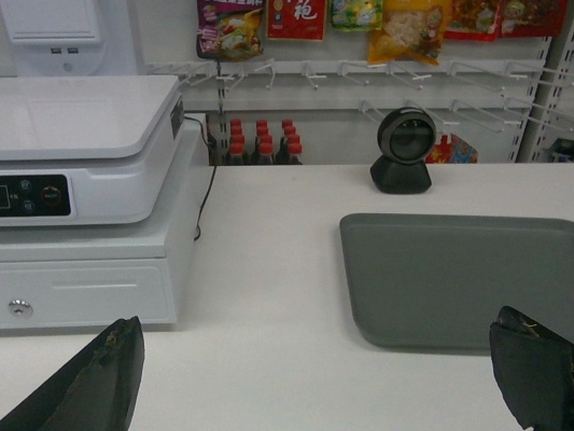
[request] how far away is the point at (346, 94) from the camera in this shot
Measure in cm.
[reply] Roughly 120.3 cm.
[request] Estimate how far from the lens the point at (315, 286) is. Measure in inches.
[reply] Roughly 19.9 in.
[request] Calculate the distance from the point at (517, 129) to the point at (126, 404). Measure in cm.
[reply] Roughly 143.2 cm.
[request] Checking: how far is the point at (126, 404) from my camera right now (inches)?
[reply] Roughly 3.6 in.
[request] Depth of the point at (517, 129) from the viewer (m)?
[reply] Roughly 1.299 m.
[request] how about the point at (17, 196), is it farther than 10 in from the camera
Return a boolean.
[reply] True
